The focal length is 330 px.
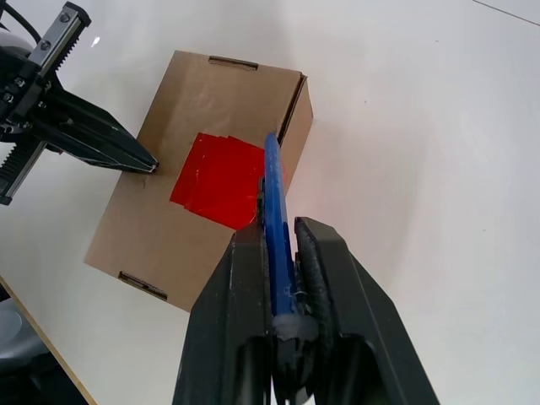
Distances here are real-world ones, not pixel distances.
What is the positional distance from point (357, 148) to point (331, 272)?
0.174 meters

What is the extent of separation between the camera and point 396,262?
204 mm

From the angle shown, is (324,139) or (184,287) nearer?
(184,287)

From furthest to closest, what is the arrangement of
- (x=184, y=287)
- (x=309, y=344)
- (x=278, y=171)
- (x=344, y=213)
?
(x=344, y=213) → (x=184, y=287) → (x=278, y=171) → (x=309, y=344)

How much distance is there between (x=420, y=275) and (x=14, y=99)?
240mm

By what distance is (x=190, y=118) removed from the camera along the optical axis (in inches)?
7.16

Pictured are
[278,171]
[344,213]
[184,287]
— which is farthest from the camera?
[344,213]

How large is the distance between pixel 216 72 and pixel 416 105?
13.3 cm

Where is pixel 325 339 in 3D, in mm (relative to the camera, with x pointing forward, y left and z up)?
(60, -11, -25)

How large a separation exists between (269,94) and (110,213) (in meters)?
0.108

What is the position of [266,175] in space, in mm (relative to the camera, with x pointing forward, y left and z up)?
(108, 0, 8)

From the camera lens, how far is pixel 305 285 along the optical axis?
0.073 metres

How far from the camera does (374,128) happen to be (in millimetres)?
225

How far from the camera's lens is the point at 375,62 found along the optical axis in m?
0.235

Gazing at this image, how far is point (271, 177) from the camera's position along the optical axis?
105 mm

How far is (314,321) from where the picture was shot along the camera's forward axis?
0.209 ft

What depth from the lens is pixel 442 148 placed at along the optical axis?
0.211 meters

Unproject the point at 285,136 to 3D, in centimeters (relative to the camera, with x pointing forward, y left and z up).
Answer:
(17.5, -1.1, 3.4)

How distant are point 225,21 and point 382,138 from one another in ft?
0.553

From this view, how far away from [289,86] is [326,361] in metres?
0.141

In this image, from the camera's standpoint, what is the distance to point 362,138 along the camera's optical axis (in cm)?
22.6

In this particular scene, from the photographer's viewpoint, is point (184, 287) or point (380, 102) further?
point (380, 102)

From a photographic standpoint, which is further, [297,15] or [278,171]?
[297,15]
